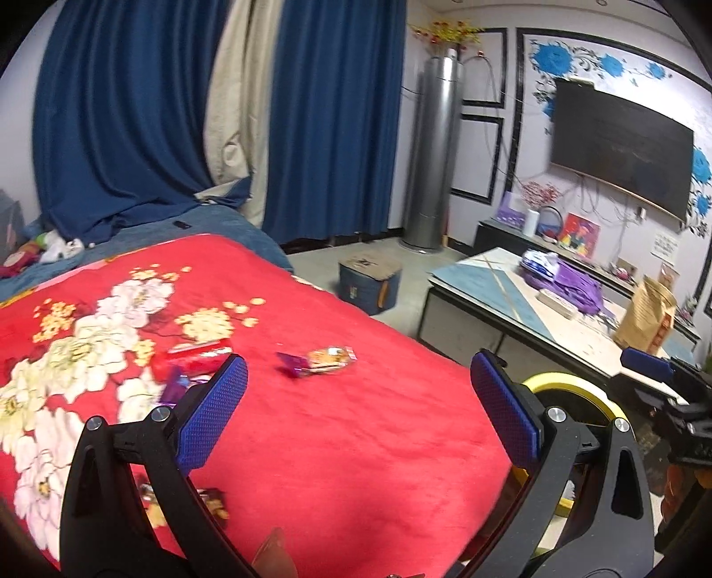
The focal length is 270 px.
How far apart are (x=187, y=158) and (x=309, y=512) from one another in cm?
169.4

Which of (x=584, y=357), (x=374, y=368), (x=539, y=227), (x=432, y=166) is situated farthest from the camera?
(x=432, y=166)

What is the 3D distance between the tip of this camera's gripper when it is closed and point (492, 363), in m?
0.065

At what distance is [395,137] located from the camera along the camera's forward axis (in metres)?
2.040

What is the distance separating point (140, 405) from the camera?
183 mm

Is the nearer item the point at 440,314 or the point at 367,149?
the point at 440,314

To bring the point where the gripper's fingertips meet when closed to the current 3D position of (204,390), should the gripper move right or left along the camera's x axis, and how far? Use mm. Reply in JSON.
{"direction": "left", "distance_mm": 52}

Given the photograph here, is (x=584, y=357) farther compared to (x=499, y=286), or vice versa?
(x=499, y=286)

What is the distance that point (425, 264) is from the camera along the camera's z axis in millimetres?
2159

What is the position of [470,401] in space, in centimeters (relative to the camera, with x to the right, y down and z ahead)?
(12.0, 12.4, 25.1)

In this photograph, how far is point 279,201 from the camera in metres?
1.759

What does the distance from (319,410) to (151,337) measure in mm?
234

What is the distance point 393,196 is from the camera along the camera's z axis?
242.1 cm

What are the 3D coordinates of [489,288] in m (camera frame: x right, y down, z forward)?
(0.461, 0.018, 0.866)

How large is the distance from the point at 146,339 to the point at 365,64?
87.56 inches

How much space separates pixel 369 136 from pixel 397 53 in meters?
0.827

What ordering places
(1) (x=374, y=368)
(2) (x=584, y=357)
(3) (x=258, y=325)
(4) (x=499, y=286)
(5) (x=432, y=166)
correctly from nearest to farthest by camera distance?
(1) (x=374, y=368)
(3) (x=258, y=325)
(2) (x=584, y=357)
(4) (x=499, y=286)
(5) (x=432, y=166)

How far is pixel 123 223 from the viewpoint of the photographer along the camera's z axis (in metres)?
0.983

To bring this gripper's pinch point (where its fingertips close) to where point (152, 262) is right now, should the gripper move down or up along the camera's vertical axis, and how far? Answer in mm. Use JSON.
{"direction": "up", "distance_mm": 76}

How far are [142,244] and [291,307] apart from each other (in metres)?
0.887

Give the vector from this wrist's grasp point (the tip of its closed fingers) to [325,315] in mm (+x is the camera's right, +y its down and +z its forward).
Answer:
(-41, 9, 234)

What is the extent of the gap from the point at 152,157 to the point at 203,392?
168.2 centimetres

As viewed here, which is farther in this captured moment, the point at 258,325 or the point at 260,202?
the point at 260,202

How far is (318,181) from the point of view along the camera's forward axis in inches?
74.02

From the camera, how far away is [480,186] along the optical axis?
216.8 cm

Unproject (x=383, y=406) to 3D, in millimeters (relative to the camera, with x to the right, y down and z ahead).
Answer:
(27, 117, 241)

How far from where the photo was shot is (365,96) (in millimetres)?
1762
